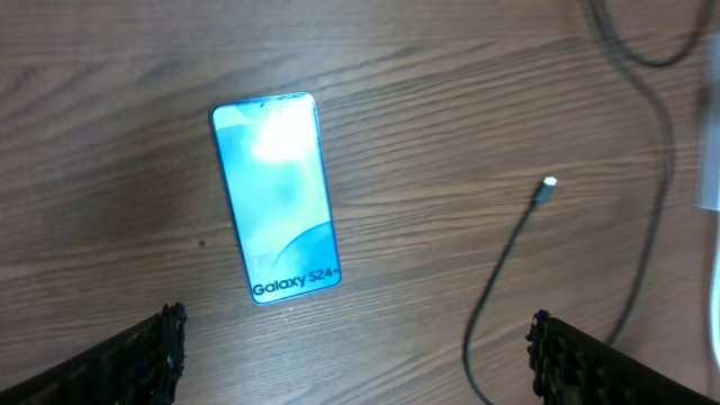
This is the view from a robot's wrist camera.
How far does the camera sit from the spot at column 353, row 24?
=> 28.2 centimetres.
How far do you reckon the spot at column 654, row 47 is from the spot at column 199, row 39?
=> 43.6 centimetres.
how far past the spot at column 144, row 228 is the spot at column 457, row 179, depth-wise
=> 6.9 centimetres.
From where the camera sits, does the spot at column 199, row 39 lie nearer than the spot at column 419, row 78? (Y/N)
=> Y.
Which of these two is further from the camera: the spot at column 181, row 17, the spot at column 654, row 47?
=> The spot at column 654, row 47.
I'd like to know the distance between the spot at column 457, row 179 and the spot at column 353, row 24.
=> 15.8 centimetres.
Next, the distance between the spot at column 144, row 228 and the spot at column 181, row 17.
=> 15.1 centimetres.
